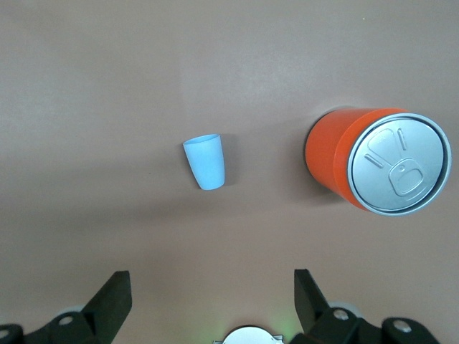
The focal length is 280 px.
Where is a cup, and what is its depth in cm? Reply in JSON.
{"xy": [203, 150], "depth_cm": 55.6}
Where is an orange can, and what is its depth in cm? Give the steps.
Pixel: (383, 158)
Endpoints: (378, 108), (378, 213)
Size in pixels = 213 − 108 = 105 px
True size ≈ 17.1 cm
Depth = focal length × true size / size in pixels = 280 × 17.1 / 105 = 45.6 cm
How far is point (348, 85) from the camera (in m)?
0.601
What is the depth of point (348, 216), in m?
0.670
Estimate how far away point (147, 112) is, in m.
0.605
